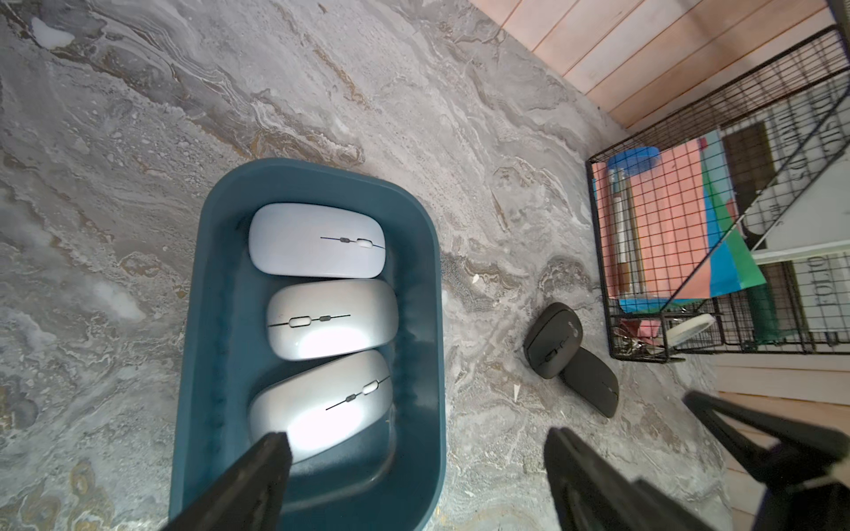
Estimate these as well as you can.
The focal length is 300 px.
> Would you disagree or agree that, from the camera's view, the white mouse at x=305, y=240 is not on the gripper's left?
disagree
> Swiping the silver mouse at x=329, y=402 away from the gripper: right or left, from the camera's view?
left
